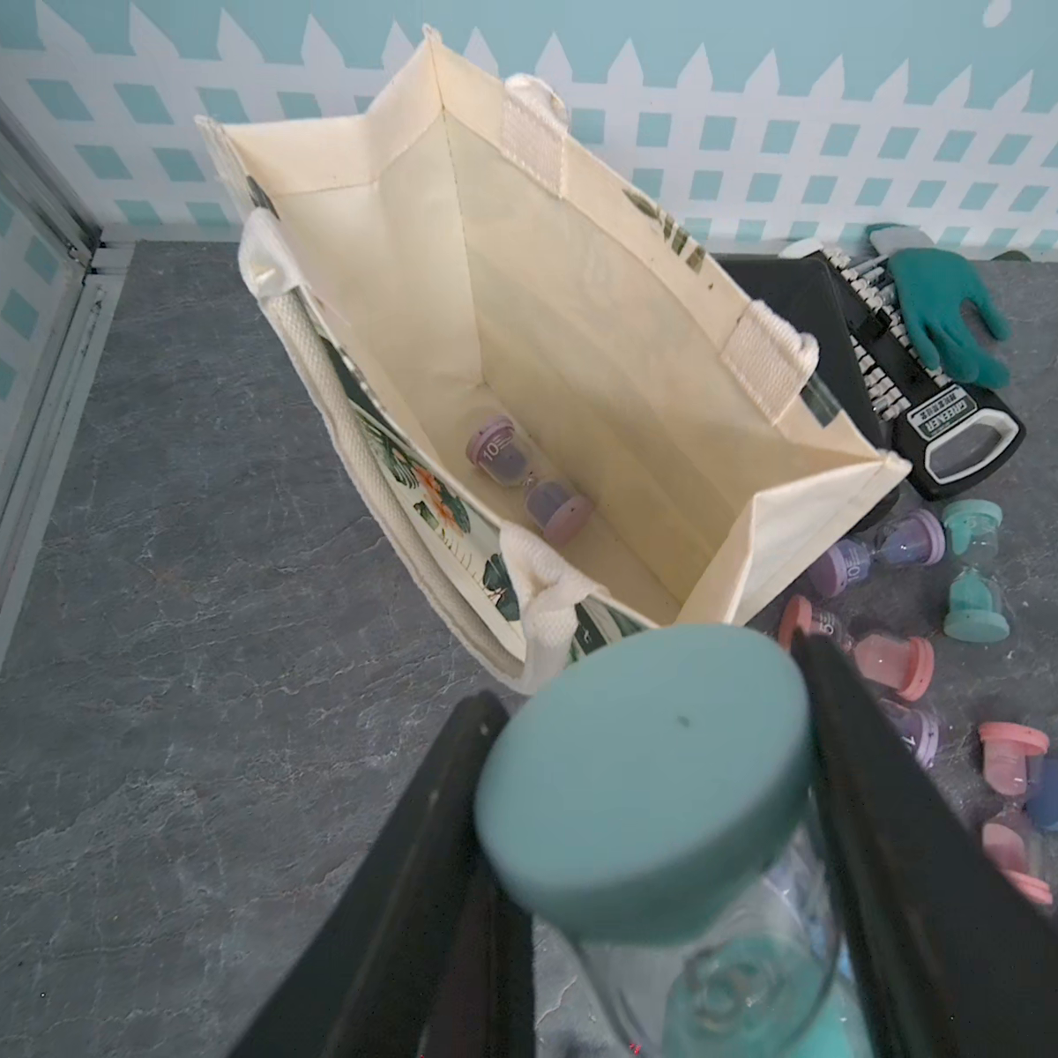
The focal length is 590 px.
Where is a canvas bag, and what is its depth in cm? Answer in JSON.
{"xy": [465, 273], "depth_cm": 38.6}
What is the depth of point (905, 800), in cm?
6.5
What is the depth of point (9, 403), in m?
0.460
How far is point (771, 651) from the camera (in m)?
0.088
